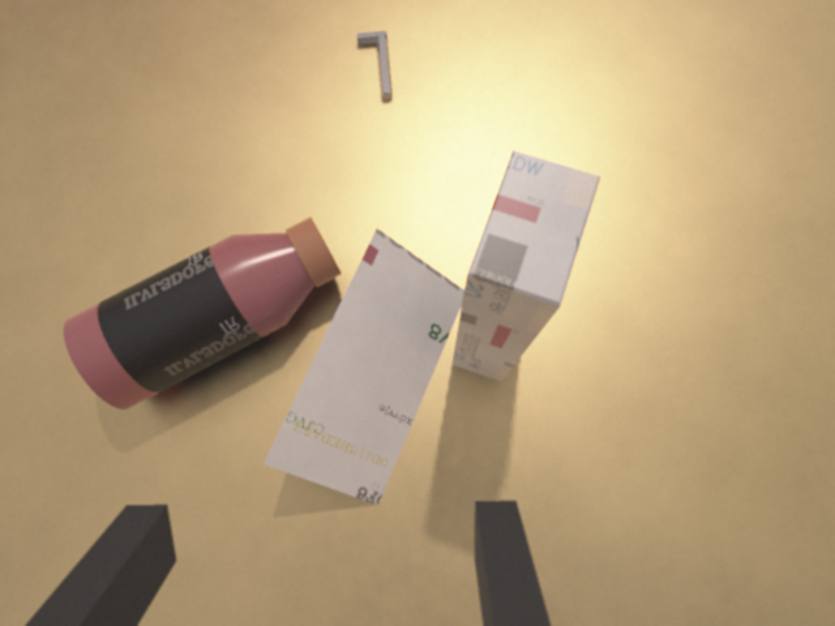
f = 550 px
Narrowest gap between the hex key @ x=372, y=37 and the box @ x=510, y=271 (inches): 4.7
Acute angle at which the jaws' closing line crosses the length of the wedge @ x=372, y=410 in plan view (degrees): 66
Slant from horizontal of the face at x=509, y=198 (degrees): 0
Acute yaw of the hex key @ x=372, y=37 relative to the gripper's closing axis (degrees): 85
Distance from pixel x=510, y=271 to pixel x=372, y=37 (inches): 9.0
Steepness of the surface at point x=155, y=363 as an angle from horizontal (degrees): 52
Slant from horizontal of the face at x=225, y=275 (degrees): 4
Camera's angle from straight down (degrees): 16
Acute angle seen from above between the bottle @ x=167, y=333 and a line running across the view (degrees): 29
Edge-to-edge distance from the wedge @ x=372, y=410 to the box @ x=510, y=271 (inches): 0.2
